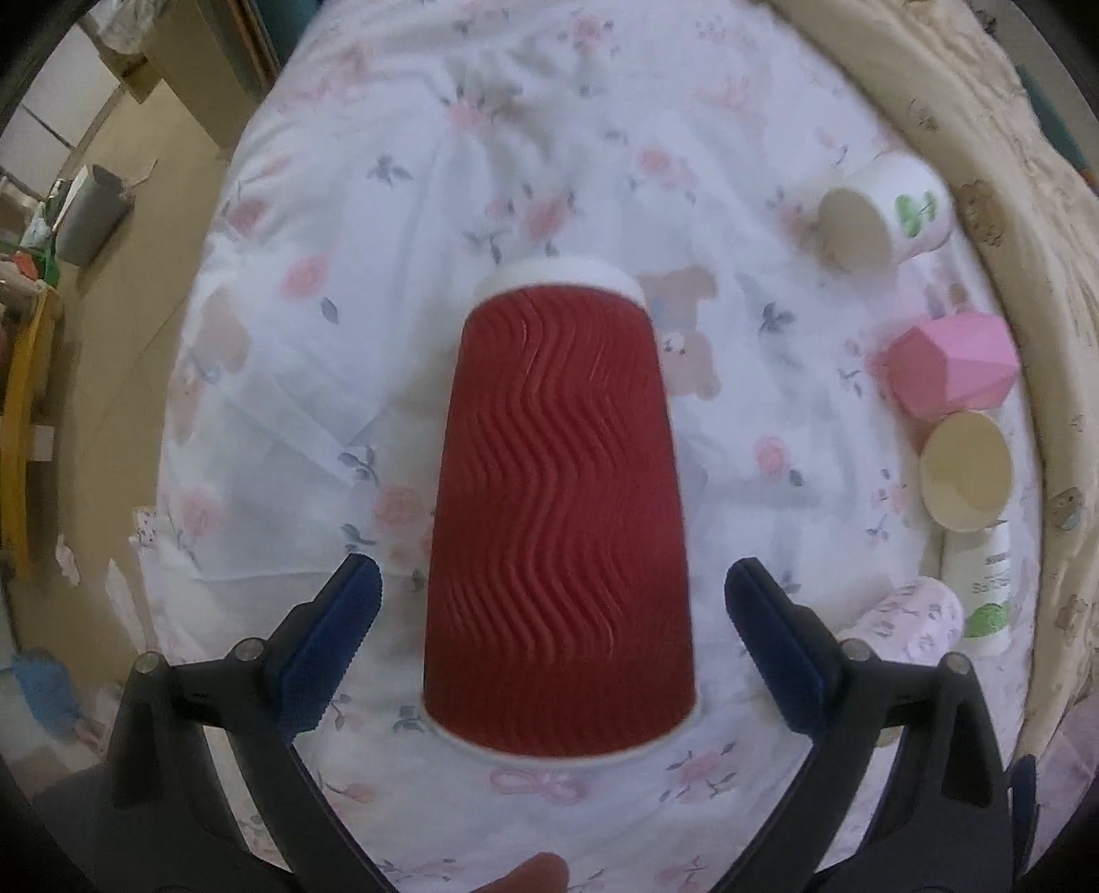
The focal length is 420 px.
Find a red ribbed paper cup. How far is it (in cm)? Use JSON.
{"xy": [558, 509], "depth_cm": 9.1}
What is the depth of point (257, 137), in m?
0.134
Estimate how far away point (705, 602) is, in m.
0.159
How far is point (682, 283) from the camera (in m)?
0.167
